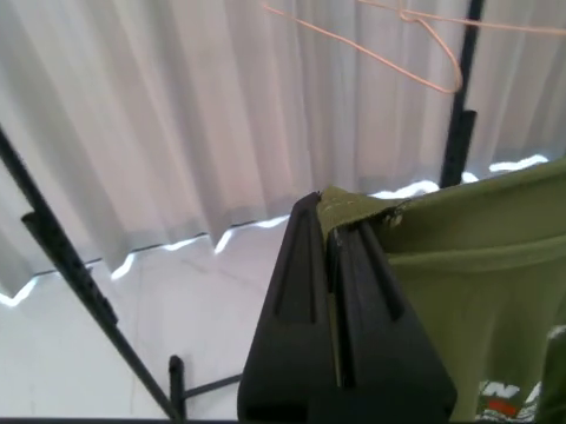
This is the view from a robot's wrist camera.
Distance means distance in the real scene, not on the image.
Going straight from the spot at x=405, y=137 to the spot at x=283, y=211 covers 57.0 cm.
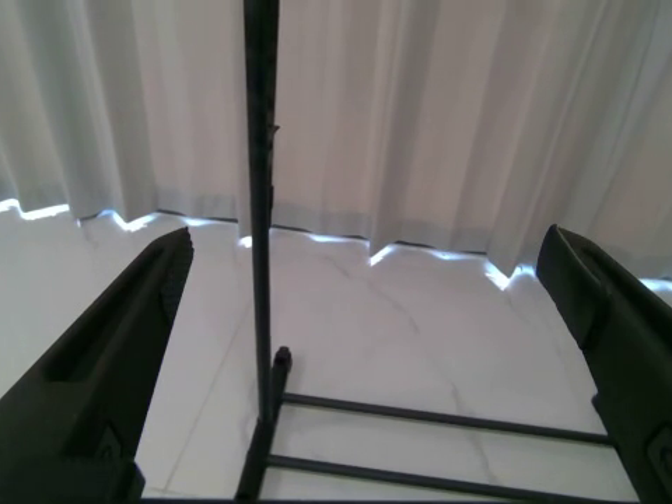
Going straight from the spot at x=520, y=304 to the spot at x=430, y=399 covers 46.2 cm.
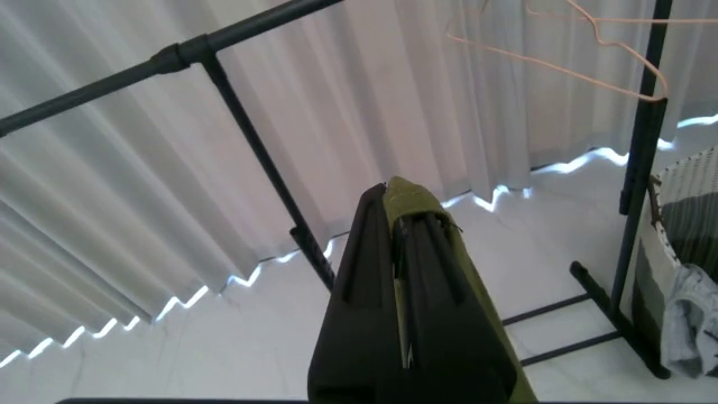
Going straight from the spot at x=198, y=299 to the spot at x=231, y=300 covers 20.3 cm.
